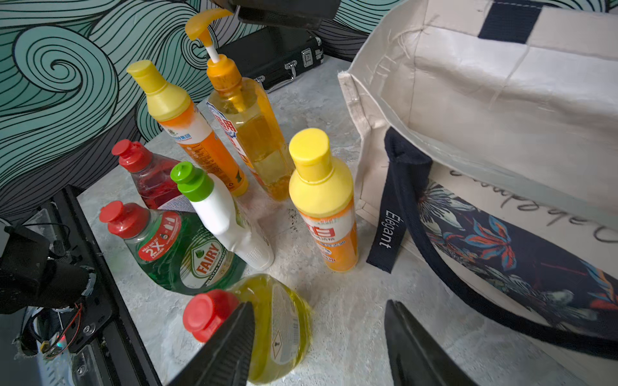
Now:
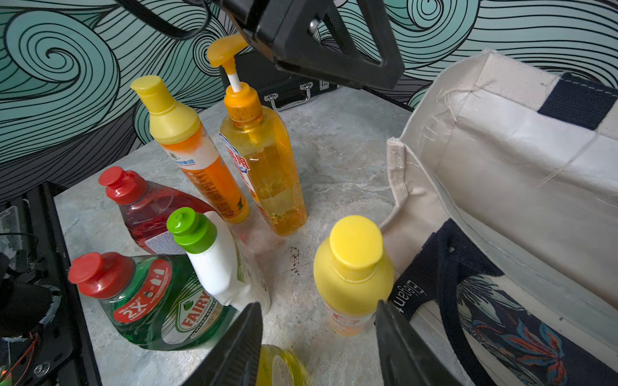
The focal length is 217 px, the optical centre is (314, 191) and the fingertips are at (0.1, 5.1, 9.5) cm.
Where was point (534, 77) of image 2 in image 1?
[471, 5]
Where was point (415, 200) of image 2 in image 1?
[379, 134]
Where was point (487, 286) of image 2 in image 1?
[446, 197]
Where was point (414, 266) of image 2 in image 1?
[385, 193]
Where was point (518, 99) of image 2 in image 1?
[460, 29]
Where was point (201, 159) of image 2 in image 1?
[196, 133]
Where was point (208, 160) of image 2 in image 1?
[203, 134]
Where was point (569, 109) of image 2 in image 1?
[503, 29]
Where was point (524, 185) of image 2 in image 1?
[482, 112]
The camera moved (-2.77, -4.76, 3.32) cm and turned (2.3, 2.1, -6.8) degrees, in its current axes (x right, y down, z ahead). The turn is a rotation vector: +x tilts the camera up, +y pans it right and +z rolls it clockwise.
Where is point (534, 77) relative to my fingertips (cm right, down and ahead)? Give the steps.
Match in image 1: (471, 5)
Lens distortion: small
Without the rotation = (471, 5) rotated by (-2.3, -2.1, 6.8) degrees = (474, 42)
Shift in x = 474 - 534 = -60 px
Pixels from centre = 474 - 314 = 160 px
Depth = (focal length * move right - pixels from centre * move ahead) / shift = (217 * (-2.77) - 160 * 3.32) / (-60) = (-601.09 - 531.2) / (-60) = -1132.29 / (-60) = 18.9 cm
Right of the camera ~ 19.2 cm
Down from the camera ~ -9.3 cm
From the fingertips = (right, down, depth) - fingertips = (19.2, -9.3, 18.9) - (0.1, 5.1, 9.5) = (19.1, -14.4, 9.4) cm
Between the fingers? no
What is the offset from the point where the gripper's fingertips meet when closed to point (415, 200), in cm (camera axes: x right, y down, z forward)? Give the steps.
Match in image 1: (379, 134)
Lens distortion: small, but non-square pixels can throw off triangulation
Estimated depth ~ 19.6 cm
Right of the camera = (x - centre x) * depth / focal length = (415 - 314) * 19.6 / 217 = 9.1 cm
Down from the camera = (y - centre y) * depth / focal length = (200 - 191) * 19.6 / 217 = 0.8 cm
From the fingertips = (right, down, depth) - fingertips = (9.1, 0.8, 19.6) - (0.1, 5.1, 9.5) = (9.0, -4.3, 10.1) cm
Between the fingers? no
